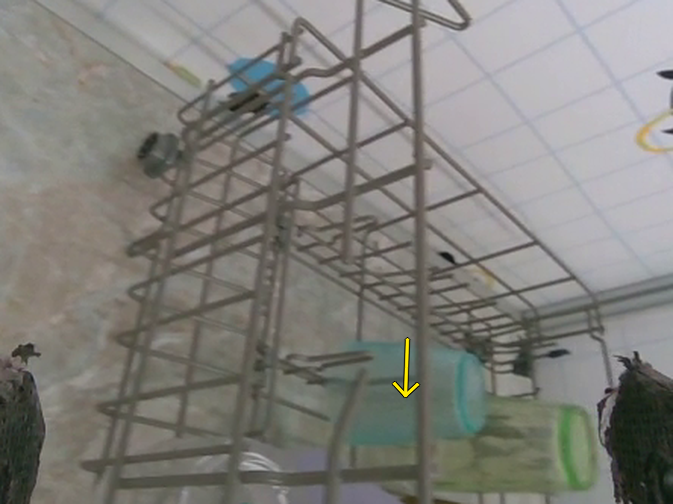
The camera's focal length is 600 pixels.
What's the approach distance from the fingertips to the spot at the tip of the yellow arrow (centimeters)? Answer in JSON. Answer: {"value_cm": 22.7}
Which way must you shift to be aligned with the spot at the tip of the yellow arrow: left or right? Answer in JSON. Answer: {"value": "right"}
